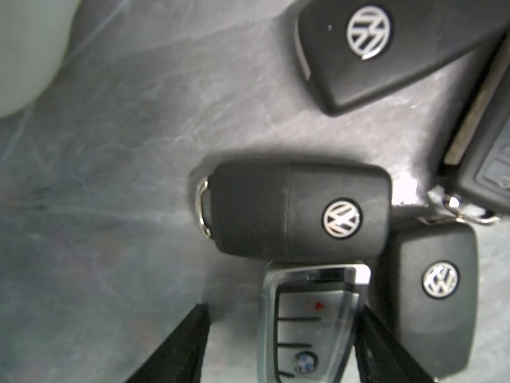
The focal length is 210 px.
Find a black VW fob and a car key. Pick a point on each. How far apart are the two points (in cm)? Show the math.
Black VW fob: at (299, 212), depth ≈ 7.1 cm
Car key: at (307, 324), depth ≈ 7.7 cm
Gap across the image ≈ 3.9 cm
Depth gap = 7.7 - 7.1 = 0.6 cm
Distance = √(gap across the image² + depth gap²) = √(3.9² + 0.6²) = 3.9 cm
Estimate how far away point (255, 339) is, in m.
0.10
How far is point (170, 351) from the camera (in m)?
0.07
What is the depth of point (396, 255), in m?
0.07
